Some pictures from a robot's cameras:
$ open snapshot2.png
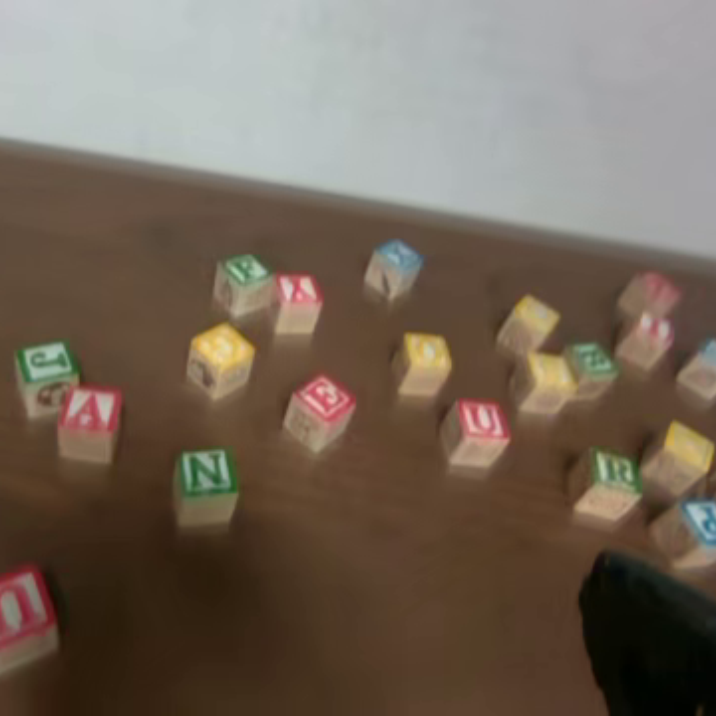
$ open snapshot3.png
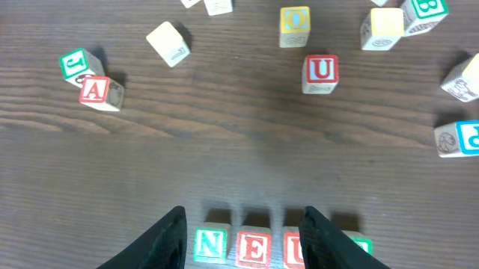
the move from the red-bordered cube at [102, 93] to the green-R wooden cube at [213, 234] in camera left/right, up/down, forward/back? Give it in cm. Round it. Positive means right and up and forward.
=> 12, -13, -4
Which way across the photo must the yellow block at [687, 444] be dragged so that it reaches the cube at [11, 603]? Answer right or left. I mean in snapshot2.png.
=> left
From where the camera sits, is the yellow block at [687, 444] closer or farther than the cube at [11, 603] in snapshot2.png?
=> farther
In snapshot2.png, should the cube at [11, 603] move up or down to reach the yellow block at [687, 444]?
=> up
